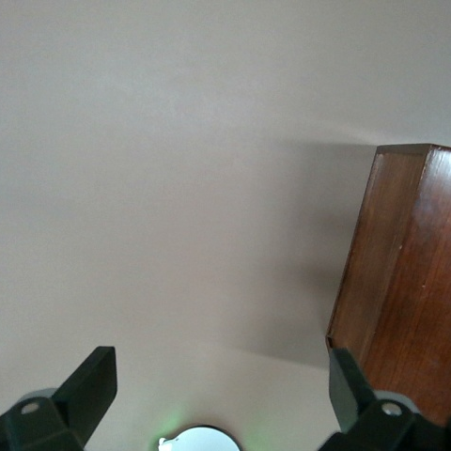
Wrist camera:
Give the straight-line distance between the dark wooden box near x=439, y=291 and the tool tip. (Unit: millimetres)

330

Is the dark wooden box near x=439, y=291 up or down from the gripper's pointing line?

down

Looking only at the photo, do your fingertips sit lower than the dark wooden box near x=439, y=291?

yes

